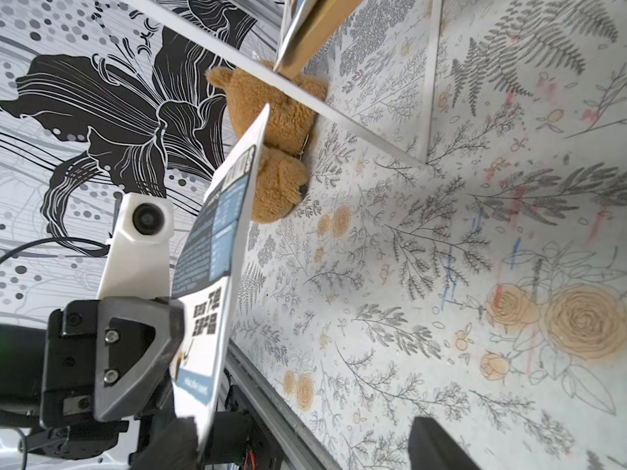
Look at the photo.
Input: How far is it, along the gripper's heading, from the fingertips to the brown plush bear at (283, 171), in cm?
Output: It's 42.0cm.
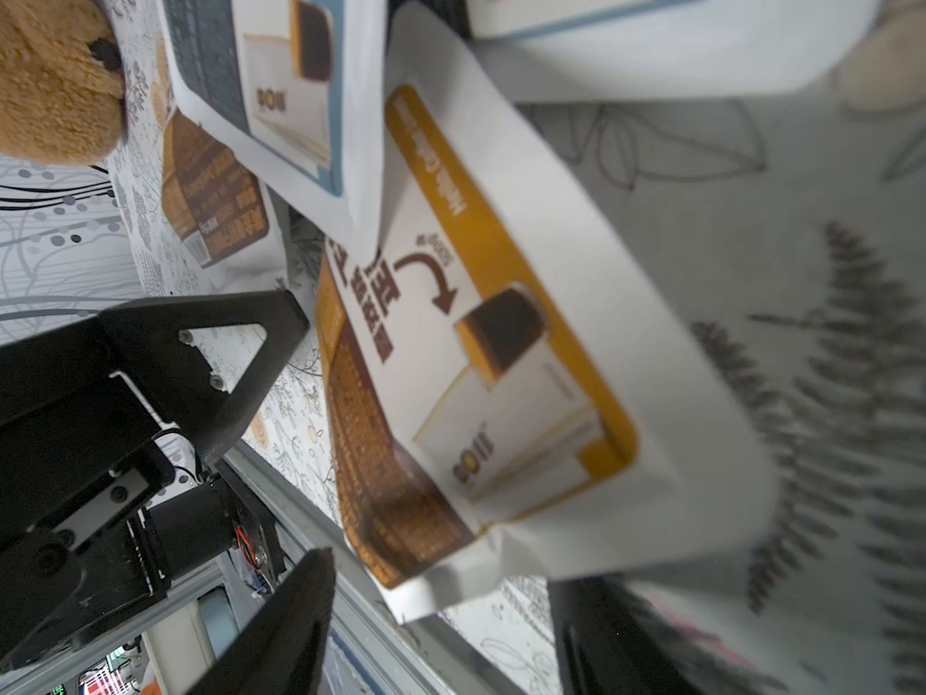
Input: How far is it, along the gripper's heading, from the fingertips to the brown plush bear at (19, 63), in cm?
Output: It's 24.8cm.
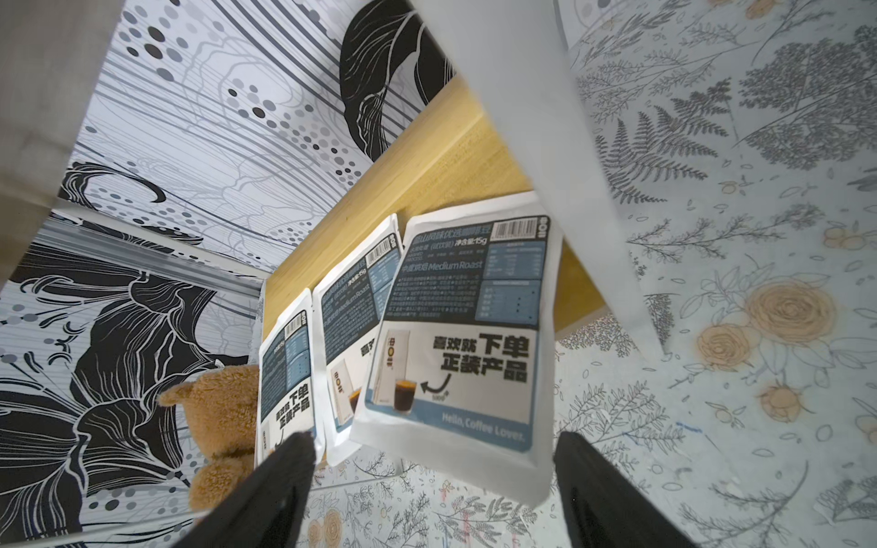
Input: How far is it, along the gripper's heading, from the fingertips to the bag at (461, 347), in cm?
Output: It's 4.7cm.
